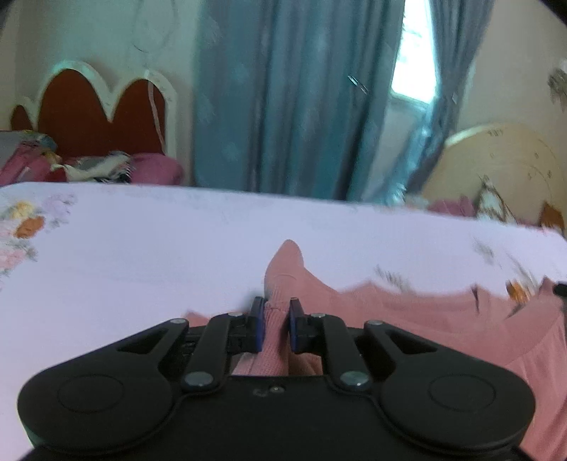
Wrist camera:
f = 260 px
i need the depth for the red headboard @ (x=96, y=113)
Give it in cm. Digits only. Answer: 102.5
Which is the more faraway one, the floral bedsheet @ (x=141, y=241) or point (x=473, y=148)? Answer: point (x=473, y=148)
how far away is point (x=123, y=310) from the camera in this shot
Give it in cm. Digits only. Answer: 21.1
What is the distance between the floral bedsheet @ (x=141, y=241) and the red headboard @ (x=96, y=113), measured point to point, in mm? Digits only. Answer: 1261
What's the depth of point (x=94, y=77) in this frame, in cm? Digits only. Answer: 92.6
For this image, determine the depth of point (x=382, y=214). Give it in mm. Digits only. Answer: 427
